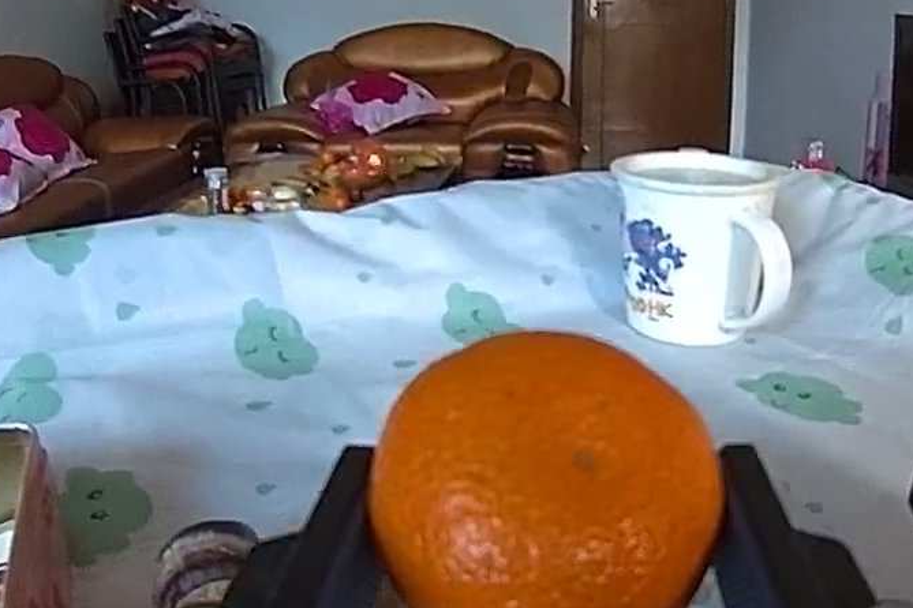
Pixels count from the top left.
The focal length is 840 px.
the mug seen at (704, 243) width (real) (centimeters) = 9
